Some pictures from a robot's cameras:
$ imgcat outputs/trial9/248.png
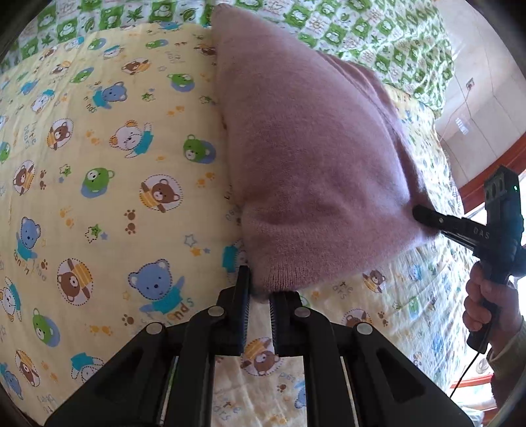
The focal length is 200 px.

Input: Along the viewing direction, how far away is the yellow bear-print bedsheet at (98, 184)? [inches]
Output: 4.0
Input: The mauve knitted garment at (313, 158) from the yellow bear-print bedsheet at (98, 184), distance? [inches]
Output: 5.4
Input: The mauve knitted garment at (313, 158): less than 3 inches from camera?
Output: no
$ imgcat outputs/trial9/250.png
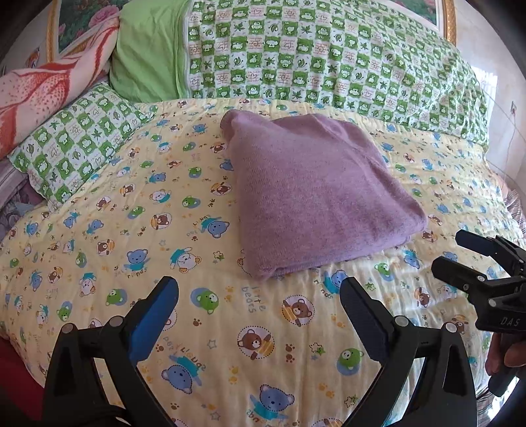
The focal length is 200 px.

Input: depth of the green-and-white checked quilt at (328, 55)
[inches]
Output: 14.1
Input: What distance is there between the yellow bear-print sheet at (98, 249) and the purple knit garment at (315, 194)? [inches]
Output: 11.0
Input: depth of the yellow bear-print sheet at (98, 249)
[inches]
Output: 8.1
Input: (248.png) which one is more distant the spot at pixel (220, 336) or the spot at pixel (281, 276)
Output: spot at pixel (281, 276)
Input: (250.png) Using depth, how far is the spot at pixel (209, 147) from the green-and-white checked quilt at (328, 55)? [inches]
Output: 15.0
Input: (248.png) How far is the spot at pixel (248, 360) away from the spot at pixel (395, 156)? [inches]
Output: 7.9
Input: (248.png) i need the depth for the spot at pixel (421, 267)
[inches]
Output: 7.2
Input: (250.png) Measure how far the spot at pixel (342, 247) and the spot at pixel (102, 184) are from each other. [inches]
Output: 16.0
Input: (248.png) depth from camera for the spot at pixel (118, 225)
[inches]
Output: 4.0
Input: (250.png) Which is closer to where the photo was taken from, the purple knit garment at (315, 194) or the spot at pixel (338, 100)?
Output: purple knit garment at (315, 194)
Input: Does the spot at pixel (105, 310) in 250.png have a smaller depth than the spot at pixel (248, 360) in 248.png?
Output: no
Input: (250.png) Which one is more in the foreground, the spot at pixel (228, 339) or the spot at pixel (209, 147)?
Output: spot at pixel (228, 339)
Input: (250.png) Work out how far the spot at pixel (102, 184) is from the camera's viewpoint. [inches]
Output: 11.7
